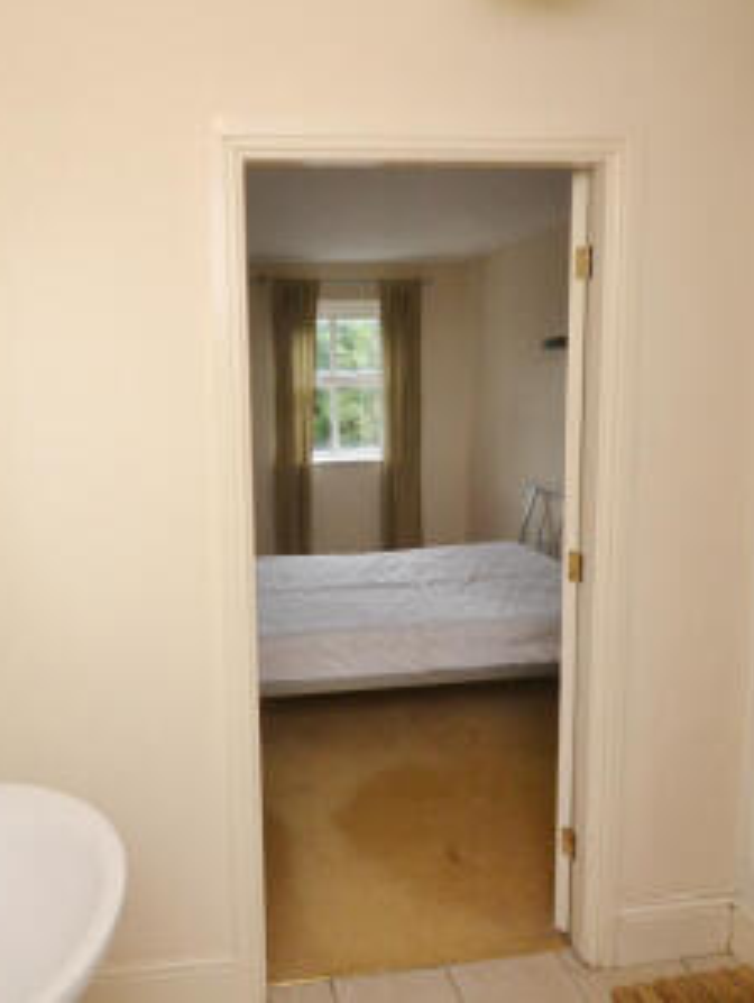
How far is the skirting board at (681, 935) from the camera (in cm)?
171.3
